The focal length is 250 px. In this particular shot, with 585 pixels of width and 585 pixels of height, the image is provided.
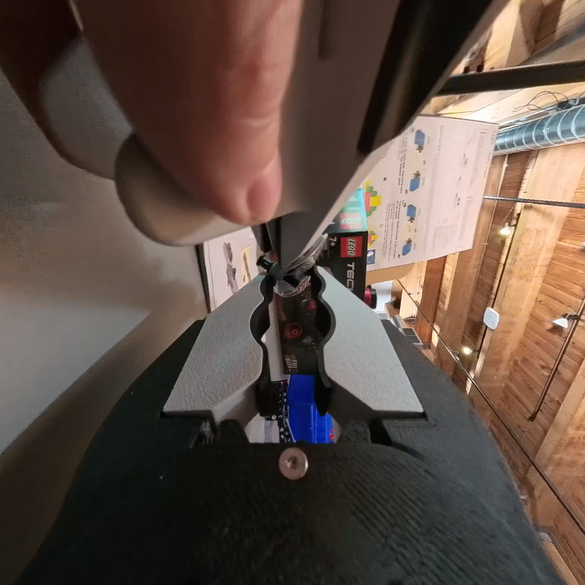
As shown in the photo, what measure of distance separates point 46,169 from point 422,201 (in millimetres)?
585

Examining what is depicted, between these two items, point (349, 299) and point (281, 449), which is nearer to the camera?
point (281, 449)

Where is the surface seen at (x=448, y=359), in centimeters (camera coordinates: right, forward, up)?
(318.1, 499.0, -136.6)

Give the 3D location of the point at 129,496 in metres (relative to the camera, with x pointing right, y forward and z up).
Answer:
(-0.030, 0.045, -0.037)

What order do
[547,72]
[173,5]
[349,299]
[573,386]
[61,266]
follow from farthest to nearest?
[573,386] > [547,72] > [349,299] > [61,266] > [173,5]

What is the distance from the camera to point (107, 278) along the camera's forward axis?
9.0 cm

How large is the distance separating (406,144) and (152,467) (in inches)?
22.41

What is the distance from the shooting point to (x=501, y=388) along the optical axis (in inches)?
146.11

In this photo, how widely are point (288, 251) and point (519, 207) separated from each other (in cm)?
459.6

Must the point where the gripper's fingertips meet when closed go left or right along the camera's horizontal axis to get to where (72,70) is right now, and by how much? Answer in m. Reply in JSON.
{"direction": "left", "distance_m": 0.040}

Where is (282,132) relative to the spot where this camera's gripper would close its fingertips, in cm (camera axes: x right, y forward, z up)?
(-0.2, -10.1, 1.9)

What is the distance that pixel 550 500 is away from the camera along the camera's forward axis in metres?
2.77

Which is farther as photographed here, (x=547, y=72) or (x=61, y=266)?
(x=547, y=72)

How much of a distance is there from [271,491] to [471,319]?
5.54 meters

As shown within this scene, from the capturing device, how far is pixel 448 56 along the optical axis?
0.04 meters

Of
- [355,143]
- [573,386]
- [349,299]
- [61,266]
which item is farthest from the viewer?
[573,386]

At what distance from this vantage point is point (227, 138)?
0.117ft

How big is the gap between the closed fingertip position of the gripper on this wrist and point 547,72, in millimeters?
1024

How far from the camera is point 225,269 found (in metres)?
0.19

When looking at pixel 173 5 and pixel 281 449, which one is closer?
pixel 173 5

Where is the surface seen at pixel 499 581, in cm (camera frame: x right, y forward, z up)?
(3.1, 3.7, -4.3)

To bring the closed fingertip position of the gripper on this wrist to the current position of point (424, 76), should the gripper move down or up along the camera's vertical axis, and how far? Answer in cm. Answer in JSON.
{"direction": "up", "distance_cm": 2.2}

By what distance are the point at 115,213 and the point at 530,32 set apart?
536.6 cm

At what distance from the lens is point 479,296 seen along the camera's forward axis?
425.2 centimetres

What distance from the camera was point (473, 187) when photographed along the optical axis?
57.9 cm

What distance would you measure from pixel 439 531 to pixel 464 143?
2.242ft

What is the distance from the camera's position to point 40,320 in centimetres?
6.8
